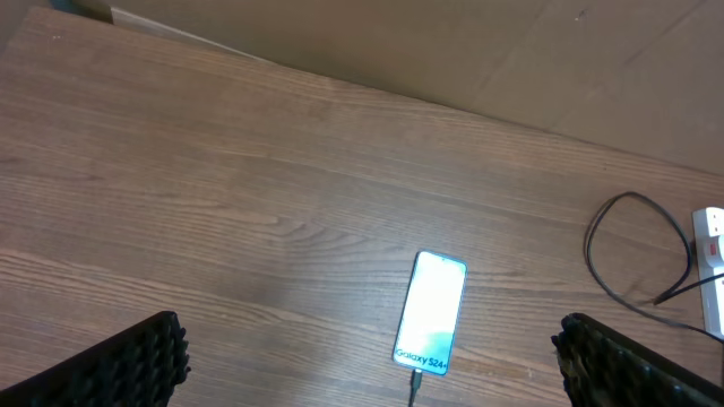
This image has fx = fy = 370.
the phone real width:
7.6 centimetres
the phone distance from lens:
50.5 centimetres
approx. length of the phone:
15.7 centimetres
